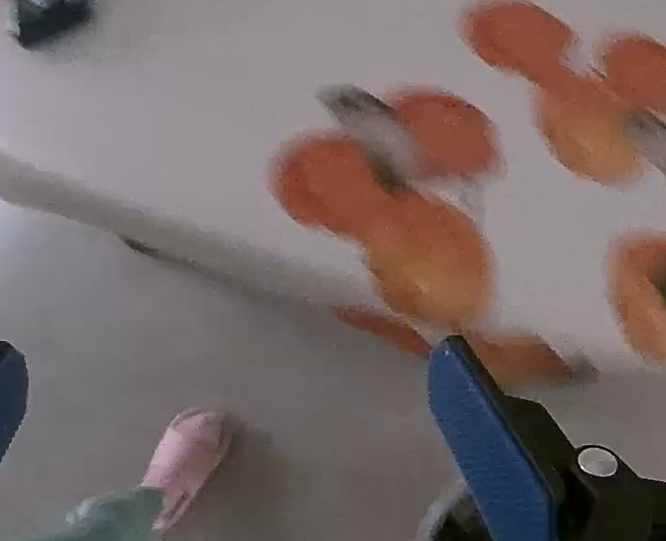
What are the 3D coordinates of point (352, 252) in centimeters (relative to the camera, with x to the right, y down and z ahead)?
(0.8, -0.7, 23.0)

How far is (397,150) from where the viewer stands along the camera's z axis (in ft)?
0.785

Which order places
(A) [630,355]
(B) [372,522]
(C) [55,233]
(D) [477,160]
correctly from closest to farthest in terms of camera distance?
(A) [630,355]
(D) [477,160]
(B) [372,522]
(C) [55,233]

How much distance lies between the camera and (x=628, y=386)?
0.661ft

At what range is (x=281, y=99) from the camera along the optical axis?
0.254 meters

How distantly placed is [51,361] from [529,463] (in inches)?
42.98

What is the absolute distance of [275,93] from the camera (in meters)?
0.255

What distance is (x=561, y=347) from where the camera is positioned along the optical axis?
0.684ft

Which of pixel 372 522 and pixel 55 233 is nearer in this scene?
pixel 372 522

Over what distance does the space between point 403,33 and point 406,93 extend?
0.114 ft

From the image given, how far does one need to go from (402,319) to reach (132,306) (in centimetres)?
88.8

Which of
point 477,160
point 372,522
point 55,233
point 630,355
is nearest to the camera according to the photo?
point 630,355

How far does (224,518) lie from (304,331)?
0.345m

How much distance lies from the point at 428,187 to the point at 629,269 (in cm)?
9.2

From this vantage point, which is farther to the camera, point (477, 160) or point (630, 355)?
point (477, 160)

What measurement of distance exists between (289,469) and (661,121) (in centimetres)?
80.5

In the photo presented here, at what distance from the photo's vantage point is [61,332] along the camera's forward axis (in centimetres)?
102.0

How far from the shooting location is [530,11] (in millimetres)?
250

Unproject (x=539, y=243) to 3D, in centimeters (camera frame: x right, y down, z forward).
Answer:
(8.3, -0.9, 22.1)

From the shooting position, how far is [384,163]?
9.40 inches

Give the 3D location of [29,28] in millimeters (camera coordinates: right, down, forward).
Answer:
(-172, -138, 275)

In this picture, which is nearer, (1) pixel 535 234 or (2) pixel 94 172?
(1) pixel 535 234

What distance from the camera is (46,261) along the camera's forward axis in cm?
107.1
